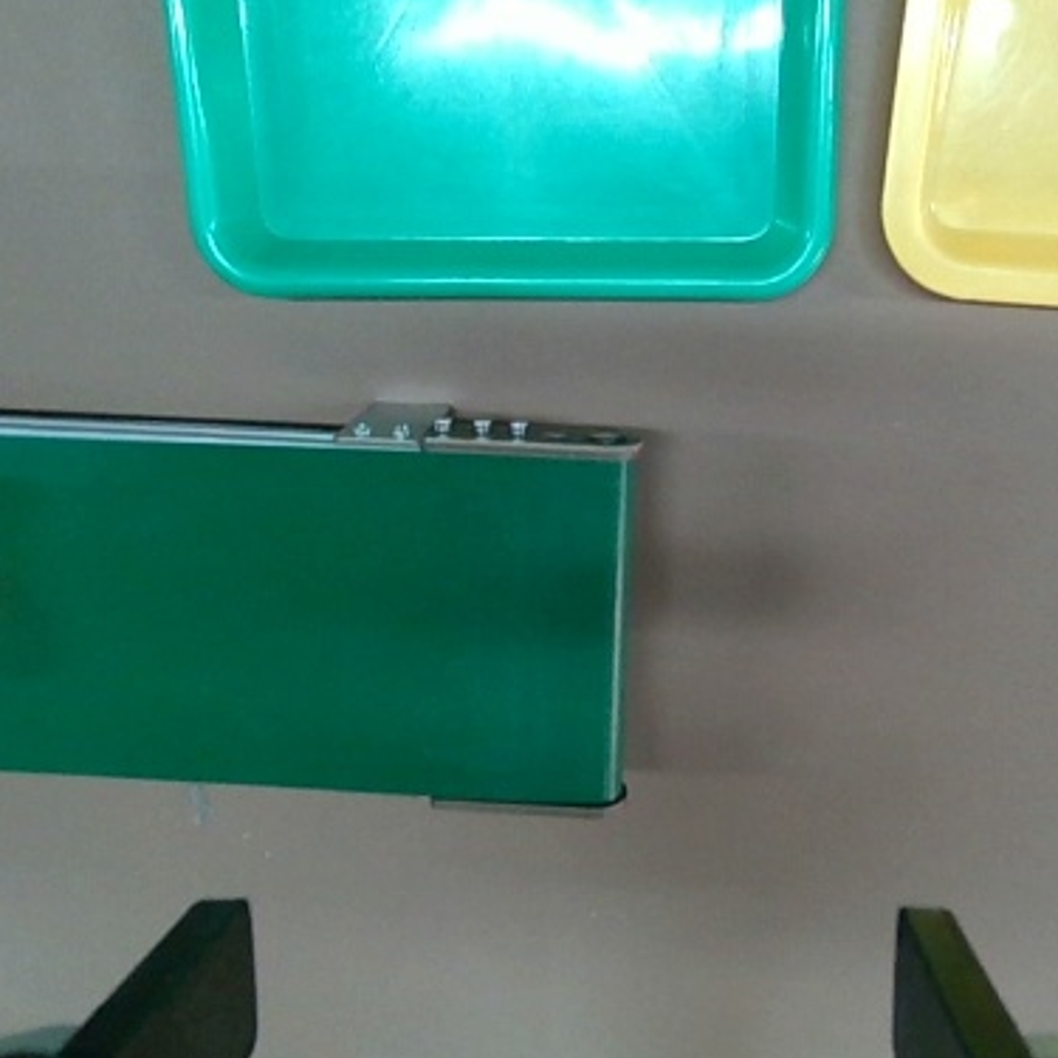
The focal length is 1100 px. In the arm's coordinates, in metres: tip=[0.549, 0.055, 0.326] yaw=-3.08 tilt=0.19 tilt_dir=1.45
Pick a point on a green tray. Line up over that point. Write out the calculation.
Green tray: at (469, 74)
Spot straight below the gripper: (647, 451)
Gap right in the picture ≈ -0.068 m
Gap up in the picture ≈ 0.153 m
Picture right, in the arm's axes = (cos(yaw), sin(yaw)) = (cos(-3.08), sin(-3.08)) = (-0.998, -0.062)
Picture up, in the arm's axes = (-sin(yaw), cos(yaw)) = (0.062, -0.998)
Move = gap right × picture right + gap up × picture up = -0.068 × (-0.998, -0.062) + 0.153 × (0.062, -0.998) = (0.077, -0.148) m
Goal = tip + move = (0.549, 0.055) + (0.077, -0.148) = (0.626, -0.093) m
Distance to move = √(0.077² + (-0.148)²) = 0.167 m
Lined up to begin with (within 0.02 m)? 0.167 ≥ 0.02, so no
